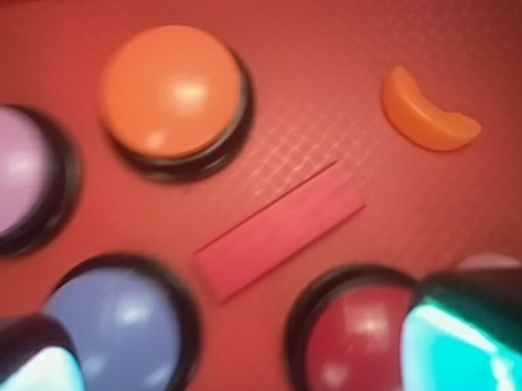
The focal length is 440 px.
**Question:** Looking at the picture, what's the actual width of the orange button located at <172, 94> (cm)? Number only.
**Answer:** 7.5

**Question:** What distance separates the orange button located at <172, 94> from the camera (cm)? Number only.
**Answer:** 22.3

